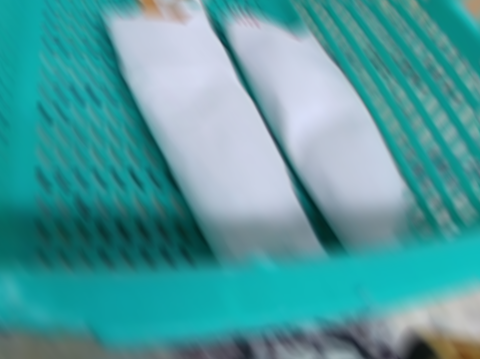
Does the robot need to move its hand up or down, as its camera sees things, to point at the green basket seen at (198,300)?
Up.

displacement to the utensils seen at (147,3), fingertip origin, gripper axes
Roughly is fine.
Left: 1 cm, then up: 1 cm, then forward: 26 cm.

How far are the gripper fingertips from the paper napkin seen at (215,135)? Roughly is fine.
Approx. 15 cm.

